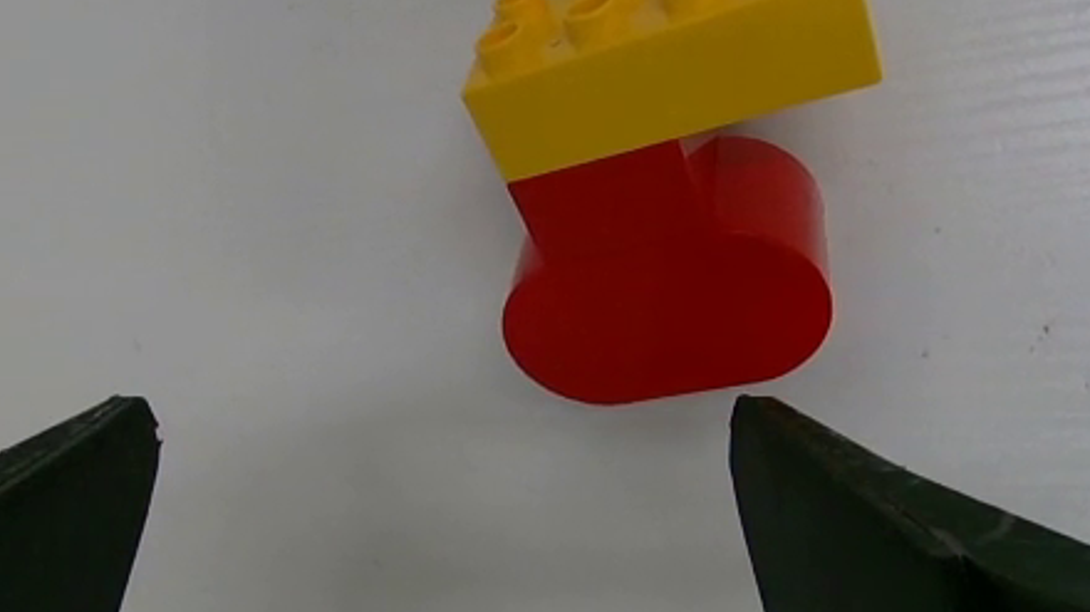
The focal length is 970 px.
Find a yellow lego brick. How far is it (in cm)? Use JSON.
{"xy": [739, 26], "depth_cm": 14.3}
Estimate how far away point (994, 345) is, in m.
0.191
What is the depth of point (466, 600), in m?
0.244
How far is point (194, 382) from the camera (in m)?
0.279
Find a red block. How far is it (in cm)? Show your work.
Pixel: (672, 278)
Opposite edges: (510, 294), (824, 247)
Size in the image = sqrt((824 - 510)**2 + (294 - 247)**2) = 317 px
Physical size ~ 5.8 cm
Depth = focal length * physical size / size in the image = 970 * 5.8 / 317 = 17.7 cm
